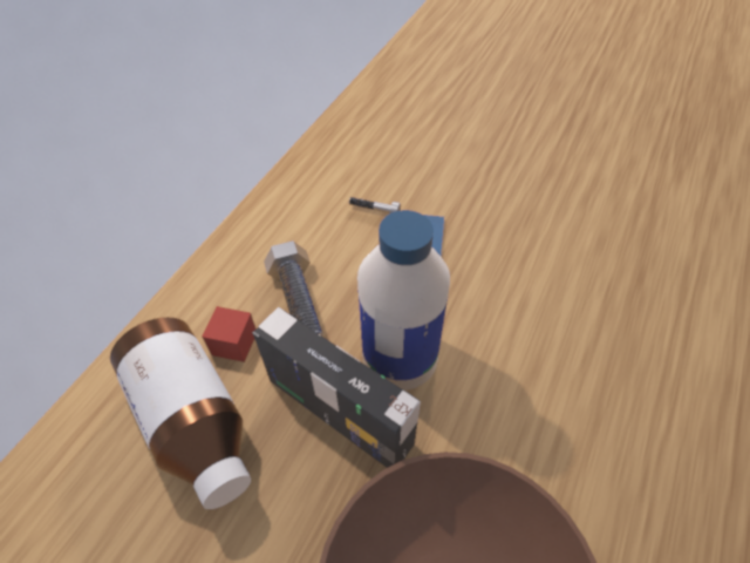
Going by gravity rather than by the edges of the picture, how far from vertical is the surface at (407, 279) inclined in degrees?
29°

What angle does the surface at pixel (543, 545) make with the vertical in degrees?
39°

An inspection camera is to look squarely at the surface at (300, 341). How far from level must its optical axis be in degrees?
90°

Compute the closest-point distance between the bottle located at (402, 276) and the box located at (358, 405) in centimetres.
2.1 centimetres

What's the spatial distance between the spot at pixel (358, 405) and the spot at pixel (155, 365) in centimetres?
13.3 centimetres

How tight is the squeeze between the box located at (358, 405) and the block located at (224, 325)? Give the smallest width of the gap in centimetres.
2.6 centimetres

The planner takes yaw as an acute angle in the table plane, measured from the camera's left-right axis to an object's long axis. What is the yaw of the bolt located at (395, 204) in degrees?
18°

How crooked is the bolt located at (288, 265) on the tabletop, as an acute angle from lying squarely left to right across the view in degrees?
71°

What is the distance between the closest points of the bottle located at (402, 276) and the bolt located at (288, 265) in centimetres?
2.9 centimetres

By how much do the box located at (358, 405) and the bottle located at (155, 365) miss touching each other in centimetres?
2.9 centimetres

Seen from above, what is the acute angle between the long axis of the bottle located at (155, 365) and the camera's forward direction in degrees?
34°

